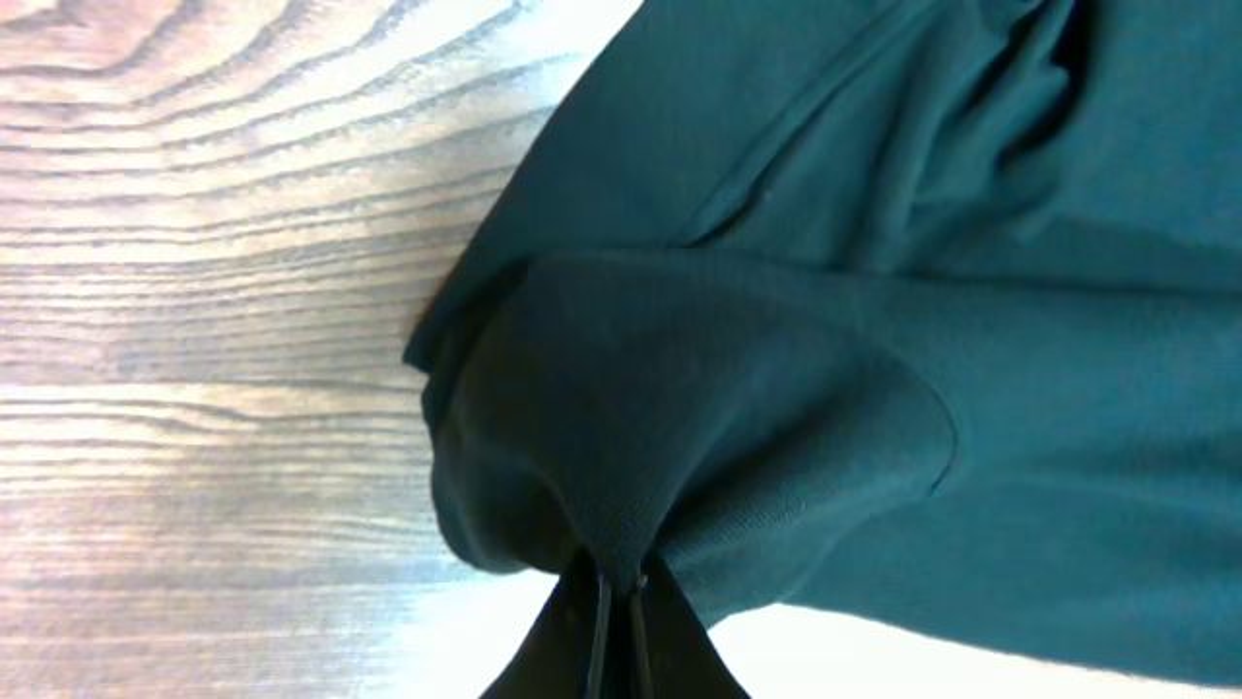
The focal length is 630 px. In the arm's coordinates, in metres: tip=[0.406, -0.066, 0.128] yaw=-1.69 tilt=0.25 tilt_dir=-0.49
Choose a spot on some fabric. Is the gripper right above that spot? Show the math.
Fabric: pixel (779, 369)
Going straight down, the gripper lands at: (586, 366)
Error right in the picture ≈ 0.063 m
Error up in the picture ≈ 0.003 m
Picture right, in the arm's axes = (cos(yaw), sin(yaw)) = (cos(-1.69), sin(-1.69)) = (-0.119, -0.993)
Picture up, in the arm's axes = (-sin(yaw), cos(yaw)) = (0.993, -0.119)
Move = error right × picture right + error up × picture up = 0.063 × (-0.119, -0.993) + 0.003 × (0.993, -0.119) = (-0.005, -0.063) m
New position = tip + move = (0.406, -0.066) + (-0.005, -0.063) = (0.401, -0.129) m
Distance to move = √((-0.005)² + (-0.063)²) = 0.063 m
Lined up (within 0.02 m)? 0.063 ≥ 0.02, so no
